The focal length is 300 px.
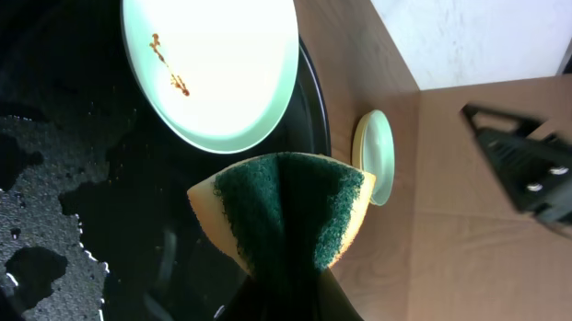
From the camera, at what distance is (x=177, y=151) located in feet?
0.78

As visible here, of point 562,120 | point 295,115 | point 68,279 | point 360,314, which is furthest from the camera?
point 562,120

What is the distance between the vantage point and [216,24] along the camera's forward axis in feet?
0.86

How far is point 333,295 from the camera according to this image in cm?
7.0

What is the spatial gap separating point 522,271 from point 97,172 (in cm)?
97.7

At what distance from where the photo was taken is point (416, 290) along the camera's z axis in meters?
0.88

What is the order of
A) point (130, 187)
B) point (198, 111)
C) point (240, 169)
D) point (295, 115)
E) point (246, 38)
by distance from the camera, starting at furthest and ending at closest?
point (295, 115)
point (246, 38)
point (198, 111)
point (130, 187)
point (240, 169)

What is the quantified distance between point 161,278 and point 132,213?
0.06 meters

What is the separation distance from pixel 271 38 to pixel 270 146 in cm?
11.3

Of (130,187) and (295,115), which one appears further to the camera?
(295,115)

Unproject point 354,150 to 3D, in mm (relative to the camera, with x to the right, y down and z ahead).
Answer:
(119, -18, 523)

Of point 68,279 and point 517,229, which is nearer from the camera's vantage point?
point 68,279

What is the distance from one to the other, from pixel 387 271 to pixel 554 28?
2.067ft

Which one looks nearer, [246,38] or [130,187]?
[130,187]

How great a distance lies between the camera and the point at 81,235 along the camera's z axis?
7.13 inches

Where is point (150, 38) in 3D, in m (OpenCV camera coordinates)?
(-0.093, -0.084, 0.205)

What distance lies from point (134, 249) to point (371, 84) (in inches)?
20.95

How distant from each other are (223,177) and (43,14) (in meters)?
0.17

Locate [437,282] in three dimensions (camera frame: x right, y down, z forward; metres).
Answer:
(0.443, 0.357, 0.856)

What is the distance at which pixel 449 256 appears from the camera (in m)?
0.85

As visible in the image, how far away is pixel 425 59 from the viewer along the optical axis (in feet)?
2.56

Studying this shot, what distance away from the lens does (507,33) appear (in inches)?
25.18

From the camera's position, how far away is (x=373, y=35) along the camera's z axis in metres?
0.61
